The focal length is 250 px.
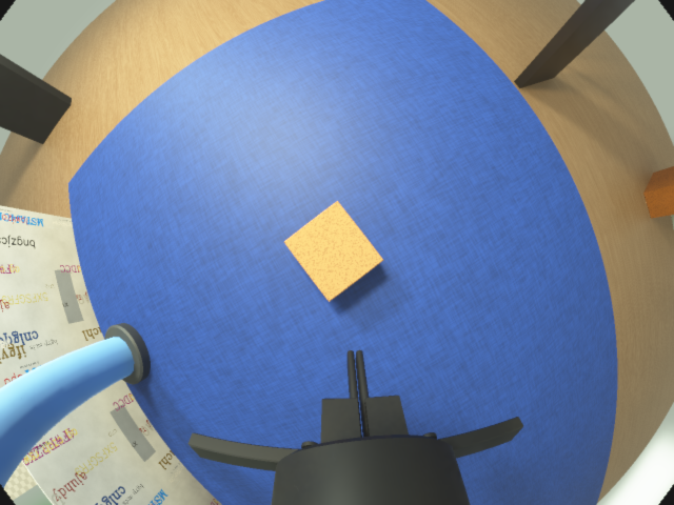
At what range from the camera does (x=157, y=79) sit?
101.9 centimetres

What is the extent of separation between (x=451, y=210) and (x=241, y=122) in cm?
26.9

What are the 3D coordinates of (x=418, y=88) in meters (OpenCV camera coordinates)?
(0.104, -0.208, 0.265)

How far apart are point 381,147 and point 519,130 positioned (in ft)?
0.68

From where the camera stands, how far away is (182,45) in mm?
1026

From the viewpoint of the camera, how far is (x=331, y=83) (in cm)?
26.9

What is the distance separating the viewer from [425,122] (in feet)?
0.86

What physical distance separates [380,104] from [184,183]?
0.26 m

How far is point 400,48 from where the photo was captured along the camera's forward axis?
269 mm

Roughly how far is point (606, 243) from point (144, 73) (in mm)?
3069

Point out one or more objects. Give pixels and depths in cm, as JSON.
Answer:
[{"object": "box", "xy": [333, 250], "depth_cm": 22.9}]

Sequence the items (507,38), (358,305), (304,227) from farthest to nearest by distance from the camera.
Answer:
(507,38)
(358,305)
(304,227)

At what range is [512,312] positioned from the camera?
251 millimetres

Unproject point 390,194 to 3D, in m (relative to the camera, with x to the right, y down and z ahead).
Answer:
(0.056, -0.062, 0.261)

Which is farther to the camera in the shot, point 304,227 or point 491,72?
point 491,72

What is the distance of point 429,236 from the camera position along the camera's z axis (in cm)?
25.8

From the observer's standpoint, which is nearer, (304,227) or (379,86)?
(304,227)

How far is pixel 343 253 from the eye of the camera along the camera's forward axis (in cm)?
22.9
